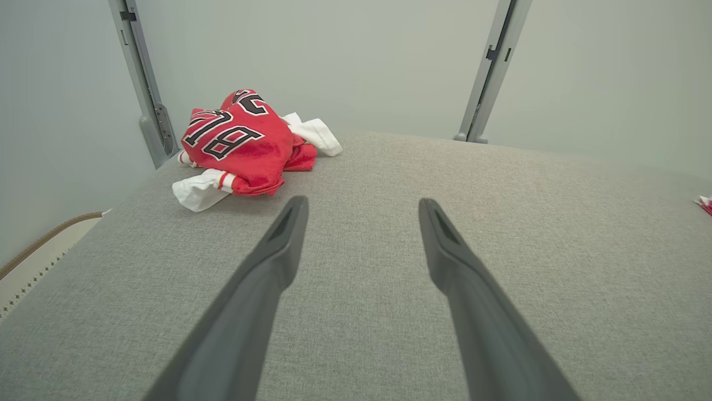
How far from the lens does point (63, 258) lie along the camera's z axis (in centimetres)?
26.3

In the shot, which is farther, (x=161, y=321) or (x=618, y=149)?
(x=618, y=149)

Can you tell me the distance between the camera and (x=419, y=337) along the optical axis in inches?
8.85

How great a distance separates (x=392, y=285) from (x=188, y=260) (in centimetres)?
19.2

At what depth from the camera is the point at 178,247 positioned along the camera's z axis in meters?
0.268

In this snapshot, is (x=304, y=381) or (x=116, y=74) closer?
(x=304, y=381)

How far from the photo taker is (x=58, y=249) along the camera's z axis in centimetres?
51.5

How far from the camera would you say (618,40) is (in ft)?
2.272

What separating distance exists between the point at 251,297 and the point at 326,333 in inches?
6.86

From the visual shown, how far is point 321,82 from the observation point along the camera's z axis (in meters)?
0.813

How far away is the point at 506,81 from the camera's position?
2.591 ft

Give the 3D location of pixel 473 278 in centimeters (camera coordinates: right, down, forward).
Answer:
(3.0, 2.0, 7.1)

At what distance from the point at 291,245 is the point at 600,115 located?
1099 mm

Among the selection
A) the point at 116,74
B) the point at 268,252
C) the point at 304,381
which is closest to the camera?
the point at 268,252

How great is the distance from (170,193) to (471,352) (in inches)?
14.76

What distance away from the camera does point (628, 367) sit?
21.9 cm

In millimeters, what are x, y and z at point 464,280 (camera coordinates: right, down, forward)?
(28, 21, 72)

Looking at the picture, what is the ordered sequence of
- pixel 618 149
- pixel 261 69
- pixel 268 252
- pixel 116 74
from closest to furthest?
pixel 268 252 < pixel 116 74 < pixel 261 69 < pixel 618 149

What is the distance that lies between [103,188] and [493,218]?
2.747 ft

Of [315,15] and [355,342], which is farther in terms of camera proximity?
[315,15]

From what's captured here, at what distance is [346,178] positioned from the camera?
0.372 m

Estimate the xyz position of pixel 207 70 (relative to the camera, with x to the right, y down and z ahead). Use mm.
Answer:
(-445, -391, 801)

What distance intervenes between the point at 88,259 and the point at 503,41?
3.144 ft
